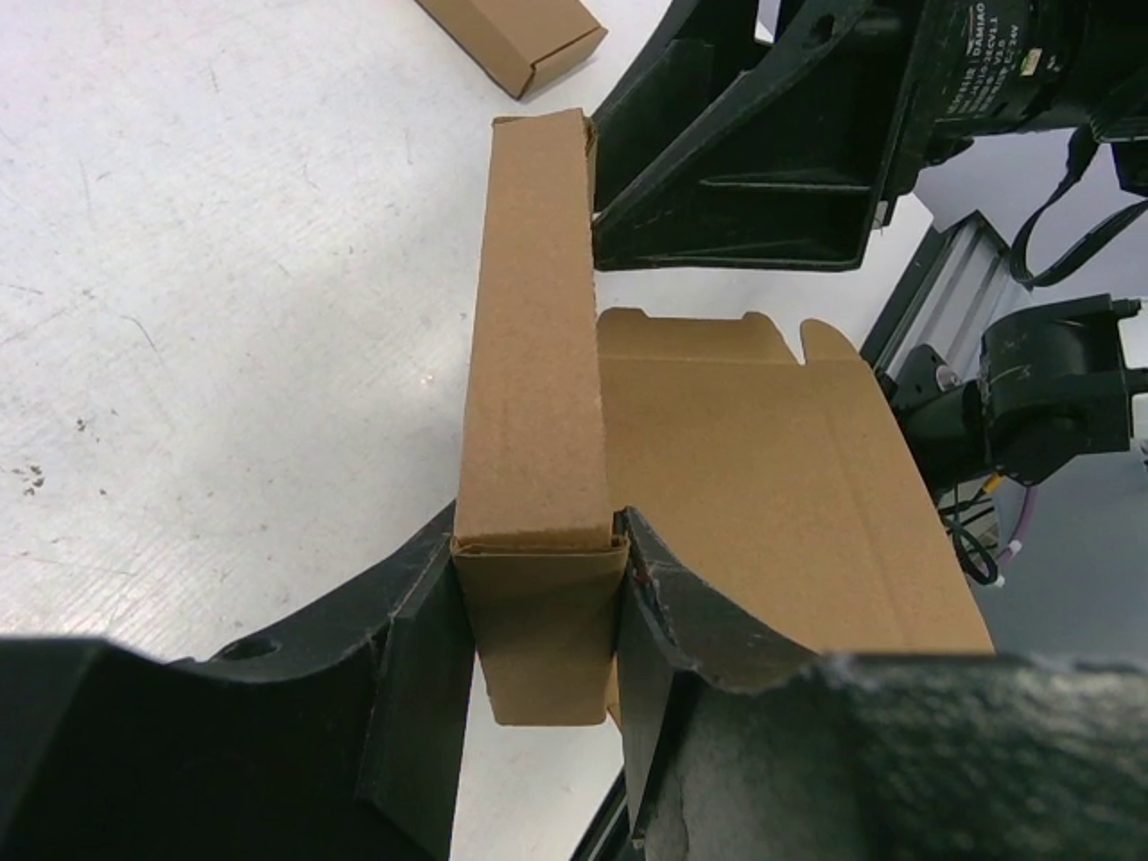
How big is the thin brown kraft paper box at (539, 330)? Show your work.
True span ≈ 14.5 cm
Edge pixels: (539, 119), (539, 723)
Span in pixels = 723 - 119 = 604 px
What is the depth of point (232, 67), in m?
0.36
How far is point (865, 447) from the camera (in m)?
0.23
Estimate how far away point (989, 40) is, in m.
0.20
